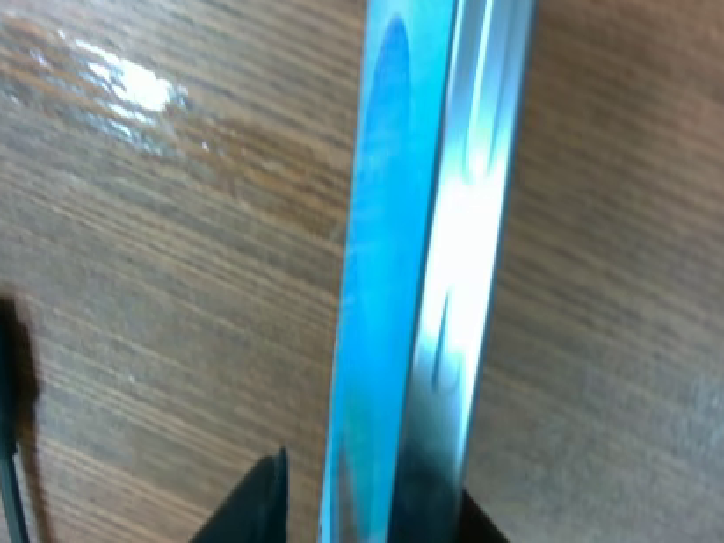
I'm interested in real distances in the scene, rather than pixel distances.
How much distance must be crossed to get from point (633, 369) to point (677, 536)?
0.141 ft

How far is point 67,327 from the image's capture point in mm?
132

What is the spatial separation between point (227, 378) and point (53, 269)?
47 millimetres

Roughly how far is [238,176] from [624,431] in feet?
0.337

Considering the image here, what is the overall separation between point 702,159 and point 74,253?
0.137m

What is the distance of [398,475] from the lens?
57 mm

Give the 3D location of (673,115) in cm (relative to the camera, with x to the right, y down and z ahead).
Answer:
(6.3, -3.1, 11.5)

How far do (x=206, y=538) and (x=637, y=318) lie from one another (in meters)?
0.099

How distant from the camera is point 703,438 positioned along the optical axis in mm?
128

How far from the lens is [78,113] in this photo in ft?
0.401

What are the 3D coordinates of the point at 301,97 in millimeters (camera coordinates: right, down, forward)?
(-13, -36, 119)

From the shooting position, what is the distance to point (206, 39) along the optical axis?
0.118 m

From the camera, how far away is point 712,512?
0.131 meters

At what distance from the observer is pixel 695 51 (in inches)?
4.43

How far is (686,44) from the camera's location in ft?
0.369

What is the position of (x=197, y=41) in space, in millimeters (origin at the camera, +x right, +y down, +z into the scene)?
(-34, -48, 118)

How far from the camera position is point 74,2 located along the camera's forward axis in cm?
11.8
